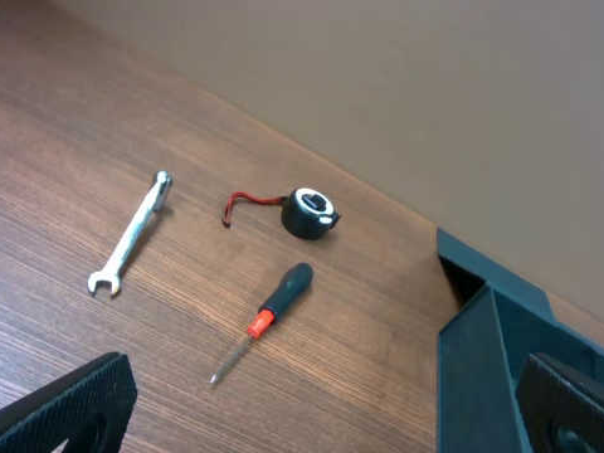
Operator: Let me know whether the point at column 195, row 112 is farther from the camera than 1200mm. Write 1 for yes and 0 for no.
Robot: 0
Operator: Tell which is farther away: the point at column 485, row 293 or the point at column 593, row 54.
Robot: point at column 593, row 54
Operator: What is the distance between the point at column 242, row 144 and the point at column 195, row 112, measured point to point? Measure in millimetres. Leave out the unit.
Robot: 78
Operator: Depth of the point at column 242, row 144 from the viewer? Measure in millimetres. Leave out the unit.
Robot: 545
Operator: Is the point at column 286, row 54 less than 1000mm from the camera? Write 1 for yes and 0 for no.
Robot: 1
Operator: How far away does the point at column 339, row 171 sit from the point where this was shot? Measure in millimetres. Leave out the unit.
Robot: 615
